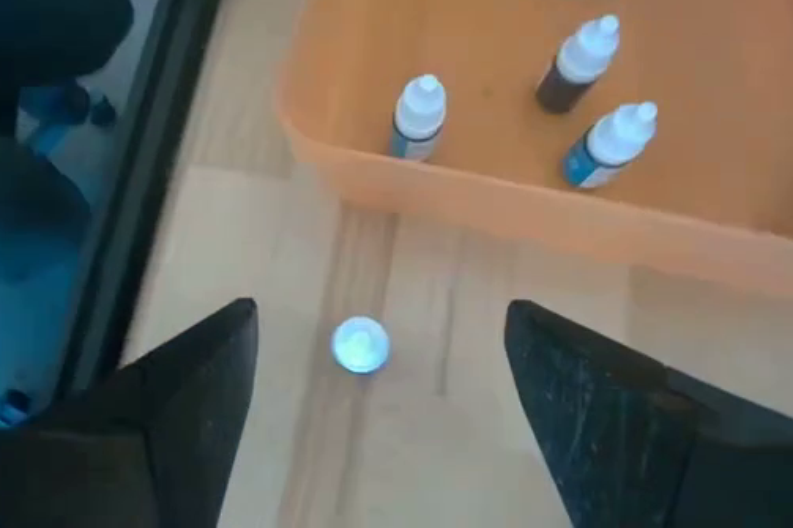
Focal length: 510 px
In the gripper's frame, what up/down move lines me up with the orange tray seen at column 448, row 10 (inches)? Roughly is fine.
It's 3 in up in the gripper's frame.
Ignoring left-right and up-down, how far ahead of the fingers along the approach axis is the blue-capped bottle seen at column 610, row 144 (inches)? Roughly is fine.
Around 3 in forward.
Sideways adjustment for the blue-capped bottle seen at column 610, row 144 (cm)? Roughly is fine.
8 cm right, approximately.
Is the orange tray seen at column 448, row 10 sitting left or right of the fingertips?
I'm going with right.
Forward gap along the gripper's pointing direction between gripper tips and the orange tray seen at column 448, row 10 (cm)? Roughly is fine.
Estimated 15 cm.
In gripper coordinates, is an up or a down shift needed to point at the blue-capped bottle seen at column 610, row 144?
Shift up.
